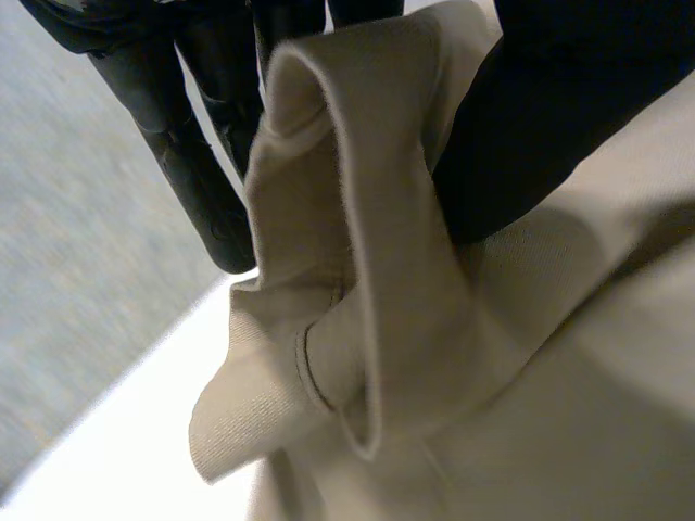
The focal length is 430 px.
Q1. Depth to pixel (5, 258), please. Report lengths in mm. Number only.
A1. 509

Q2. Checking: how far is pixel (127, 335) from my camera right now, in mm? Number only.
A2. 577

Q3. Pixel (101, 85) — depth, in mm? Number only.
A3. 524

Q4. What depth would a depth sensor at the camera report for pixel (43, 174), in mm? Number only.
A4. 512

Q5. Give me the depth of pixel (65, 265). Report lengths in mm. Number only.
A5. 535

Q6. How far do you reckon pixel (141, 338) is from pixel (127, 335), in mm? Number only.
A6. 18

Q7. Given 200 mm, is pixel (141, 338) nearer the camera than that? True or false?
A7. False

Q8. distance pixel (5, 258) and pixel (43, 174)
Report lengths in mm. Number only.
A8. 112

